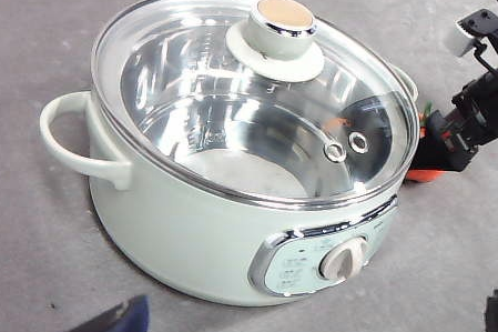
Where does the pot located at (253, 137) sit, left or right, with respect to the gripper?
Left
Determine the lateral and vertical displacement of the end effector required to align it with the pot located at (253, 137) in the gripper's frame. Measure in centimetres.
Left: 6.6 centimetres / down: 3.7 centimetres
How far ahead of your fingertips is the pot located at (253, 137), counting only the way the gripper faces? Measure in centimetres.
37.4 centimetres
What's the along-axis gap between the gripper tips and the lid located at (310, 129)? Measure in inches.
13.8 inches
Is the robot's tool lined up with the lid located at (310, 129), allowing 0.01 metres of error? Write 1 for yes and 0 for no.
0
